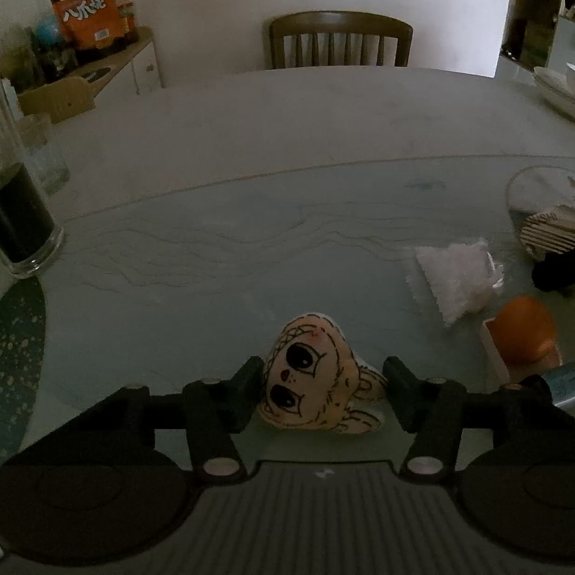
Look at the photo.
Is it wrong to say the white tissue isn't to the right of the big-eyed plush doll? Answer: yes
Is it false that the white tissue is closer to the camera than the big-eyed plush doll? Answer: yes
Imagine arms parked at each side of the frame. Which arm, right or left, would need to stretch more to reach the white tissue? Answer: left
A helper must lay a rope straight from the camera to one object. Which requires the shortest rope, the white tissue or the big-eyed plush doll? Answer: the big-eyed plush doll
